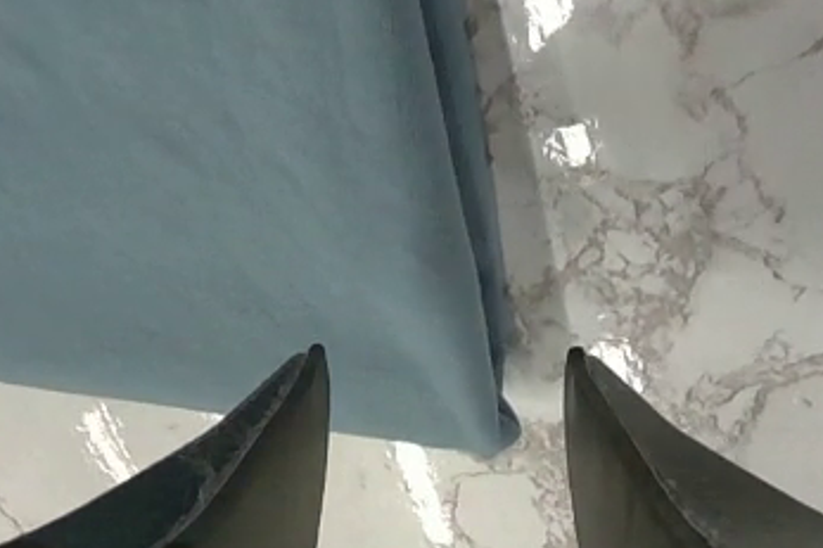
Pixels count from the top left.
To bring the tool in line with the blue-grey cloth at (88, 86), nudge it left.
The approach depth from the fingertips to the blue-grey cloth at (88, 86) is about 0.06 metres.
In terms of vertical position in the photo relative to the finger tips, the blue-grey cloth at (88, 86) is further up.
